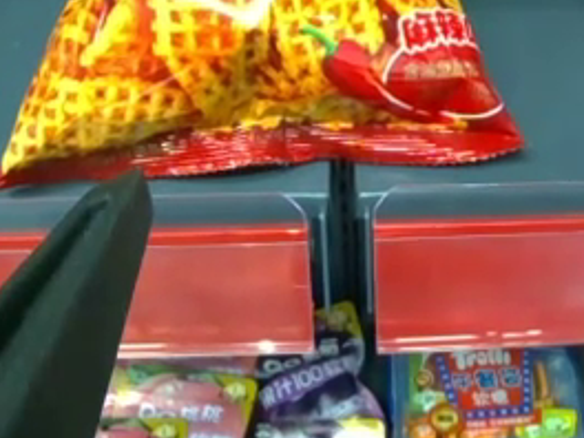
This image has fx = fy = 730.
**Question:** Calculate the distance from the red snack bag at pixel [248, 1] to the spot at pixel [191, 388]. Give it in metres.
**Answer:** Roughly 0.429 m in a straight line.

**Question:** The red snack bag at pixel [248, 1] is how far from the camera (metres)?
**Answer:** The red snack bag at pixel [248, 1] sits about 0.182 m away.

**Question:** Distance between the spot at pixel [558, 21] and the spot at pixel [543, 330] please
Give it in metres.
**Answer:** 0.127 m

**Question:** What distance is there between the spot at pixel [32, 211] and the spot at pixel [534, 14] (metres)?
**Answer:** Roughly 0.187 m in a straight line.

